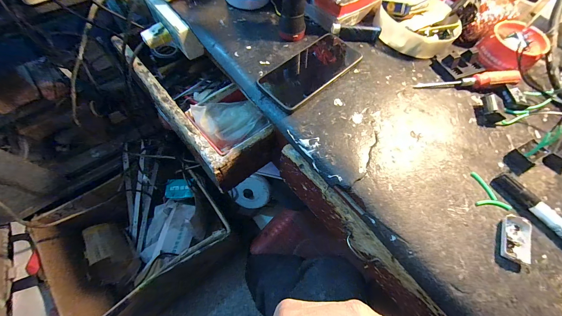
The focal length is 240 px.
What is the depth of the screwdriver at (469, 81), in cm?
35.8
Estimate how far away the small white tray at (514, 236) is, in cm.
26.1
